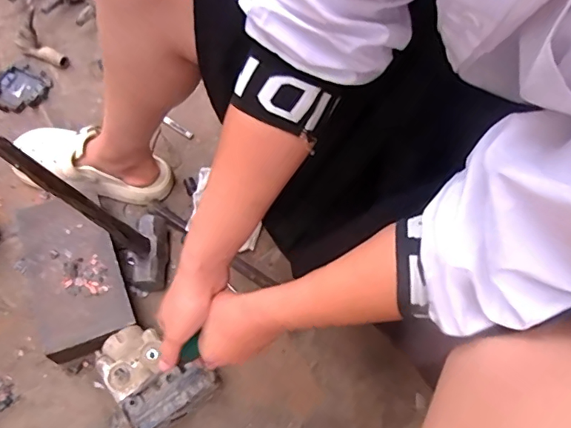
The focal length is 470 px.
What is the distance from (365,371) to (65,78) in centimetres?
73.8

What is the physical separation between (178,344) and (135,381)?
5.18 inches

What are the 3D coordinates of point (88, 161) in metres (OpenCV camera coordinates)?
(-0.300, -0.080, 0.695)

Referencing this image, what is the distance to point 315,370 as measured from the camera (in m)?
0.655

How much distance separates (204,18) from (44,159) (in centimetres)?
45.6

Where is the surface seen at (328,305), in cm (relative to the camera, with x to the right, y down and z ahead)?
(3.2, 7.2, 37.2)

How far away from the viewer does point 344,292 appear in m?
0.366

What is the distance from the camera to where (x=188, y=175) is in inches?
31.39

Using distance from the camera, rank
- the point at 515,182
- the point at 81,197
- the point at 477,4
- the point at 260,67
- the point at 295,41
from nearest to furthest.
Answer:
the point at 515,182 → the point at 477,4 → the point at 295,41 → the point at 260,67 → the point at 81,197

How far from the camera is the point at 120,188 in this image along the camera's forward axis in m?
0.728

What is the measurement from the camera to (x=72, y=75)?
0.869 metres

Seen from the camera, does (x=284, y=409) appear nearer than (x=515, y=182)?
No

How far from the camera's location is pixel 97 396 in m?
0.611

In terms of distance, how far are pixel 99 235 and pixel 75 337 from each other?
0.495 ft

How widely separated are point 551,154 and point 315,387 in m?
0.470

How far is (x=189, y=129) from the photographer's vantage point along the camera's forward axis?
82.8cm

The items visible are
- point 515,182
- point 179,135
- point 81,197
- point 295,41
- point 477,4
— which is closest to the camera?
point 515,182

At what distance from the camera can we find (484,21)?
0.869ft

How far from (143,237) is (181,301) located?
253 millimetres

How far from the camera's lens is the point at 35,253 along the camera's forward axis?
0.641m

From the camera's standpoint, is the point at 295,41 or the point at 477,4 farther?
the point at 295,41

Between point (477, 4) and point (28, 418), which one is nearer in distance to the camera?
point (477, 4)

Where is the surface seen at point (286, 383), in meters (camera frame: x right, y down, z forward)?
(-0.002, 0.232, 0.641)
